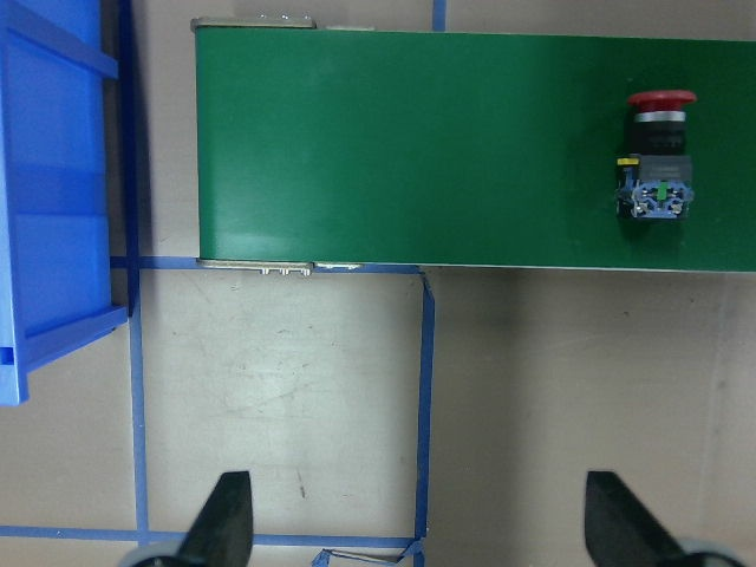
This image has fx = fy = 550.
Q: In the picture from the camera on the wrist, what's the up/down difference between the red-capped button seen at x=650, y=100 and the gripper's direction line?
[A] up 15.3 cm
[B] down 15.3 cm
A: A
Q: How far laterally do the gripper fingers have to travel to be aligned with the red-capped button seen at x=650, y=100?
[A] left 15.7 cm
[B] right 15.7 cm
A: B
Q: How far is the red-capped button seen at x=650, y=100 beyond where the jaws currently end, along the gripper axis?
[A] 29.8 cm
[B] 20.7 cm
A: B
